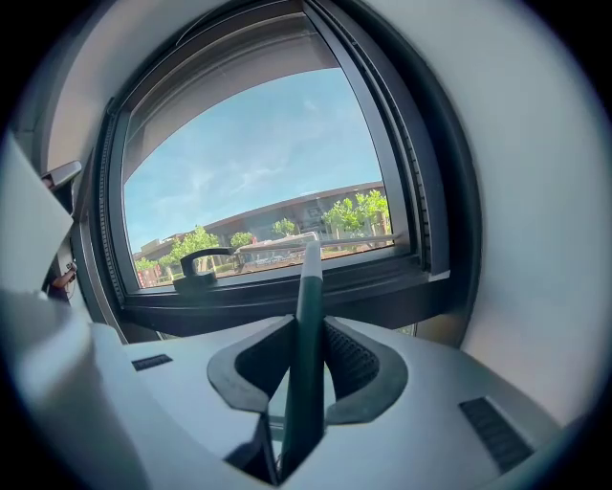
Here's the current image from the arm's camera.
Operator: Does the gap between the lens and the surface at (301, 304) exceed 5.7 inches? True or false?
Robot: false
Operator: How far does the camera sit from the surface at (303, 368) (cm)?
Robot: 8.1 centimeters
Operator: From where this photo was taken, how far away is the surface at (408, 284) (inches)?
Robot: 6.3 inches
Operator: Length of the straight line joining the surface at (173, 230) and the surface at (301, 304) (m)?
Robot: 0.633 meters
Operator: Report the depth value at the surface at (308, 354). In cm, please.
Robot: 8.8 centimeters
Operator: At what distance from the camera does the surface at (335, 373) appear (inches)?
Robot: 3.2 inches
